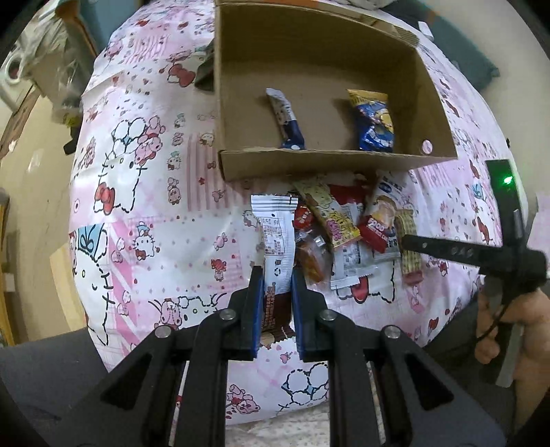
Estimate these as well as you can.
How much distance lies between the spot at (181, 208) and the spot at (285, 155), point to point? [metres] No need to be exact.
0.12 m

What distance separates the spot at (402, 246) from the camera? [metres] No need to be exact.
0.23 m

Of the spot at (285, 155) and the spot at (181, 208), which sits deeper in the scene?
the spot at (181, 208)

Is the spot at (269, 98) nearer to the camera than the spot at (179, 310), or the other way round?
the spot at (179, 310)

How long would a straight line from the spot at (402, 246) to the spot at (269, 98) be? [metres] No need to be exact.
0.25 m

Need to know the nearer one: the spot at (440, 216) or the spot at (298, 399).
the spot at (298, 399)

